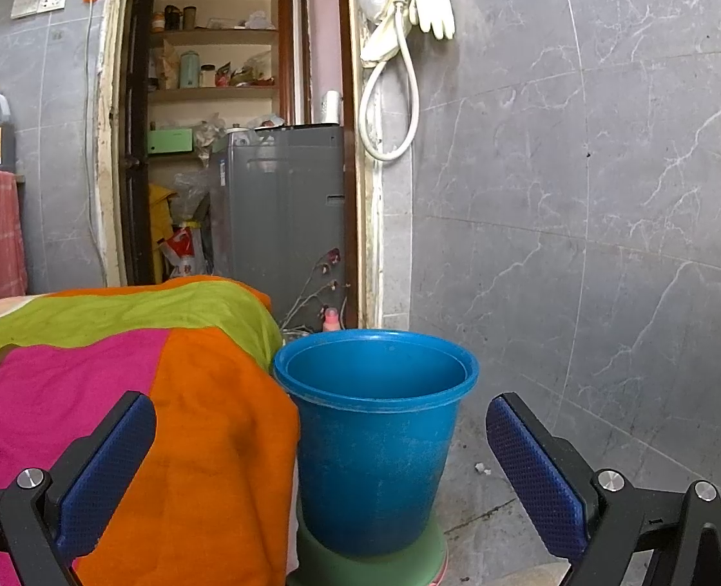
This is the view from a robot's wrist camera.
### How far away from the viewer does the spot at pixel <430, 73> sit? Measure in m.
The camera is 0.936m from the spot at pixel <430, 73>.

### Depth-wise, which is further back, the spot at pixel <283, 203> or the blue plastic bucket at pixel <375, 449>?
Farther: the spot at pixel <283, 203>

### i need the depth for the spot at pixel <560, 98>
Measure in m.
Estimated at 0.589m.

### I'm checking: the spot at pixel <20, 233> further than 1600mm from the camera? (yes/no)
no

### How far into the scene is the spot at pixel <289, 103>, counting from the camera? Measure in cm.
Somewhere near 204.6cm.

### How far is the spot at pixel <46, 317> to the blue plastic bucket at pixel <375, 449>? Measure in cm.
I get 45.5cm.

